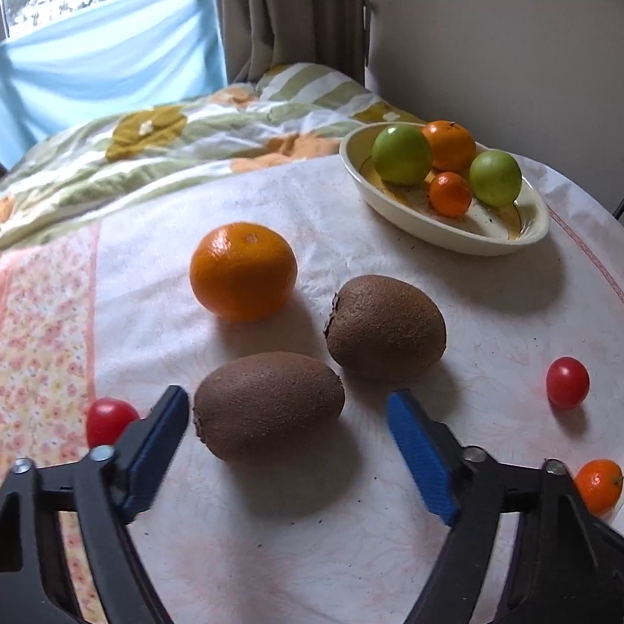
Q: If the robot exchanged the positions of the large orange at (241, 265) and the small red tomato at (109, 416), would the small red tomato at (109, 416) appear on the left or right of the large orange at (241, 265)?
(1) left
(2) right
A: 2
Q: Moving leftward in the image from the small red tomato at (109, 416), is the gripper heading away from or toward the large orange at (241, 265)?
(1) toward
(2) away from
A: 2
